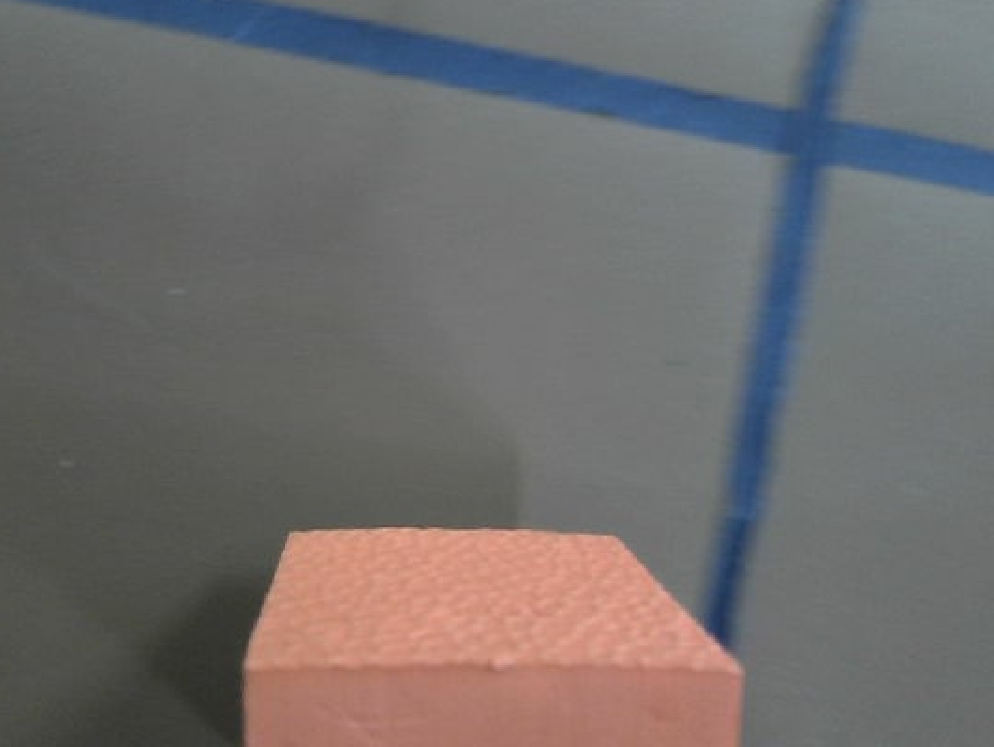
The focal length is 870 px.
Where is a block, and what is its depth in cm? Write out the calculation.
Location: (395, 636)
Endpoints: (252, 638), (710, 638)
Size in the image = 710 - 252 = 458 px
True size ≈ 5.7 cm
Depth = focal length · true size / size in the image = 870 · 5.7 / 458 = 10.8 cm
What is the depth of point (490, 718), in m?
0.101
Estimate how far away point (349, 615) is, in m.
0.113
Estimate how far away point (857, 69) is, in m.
0.191
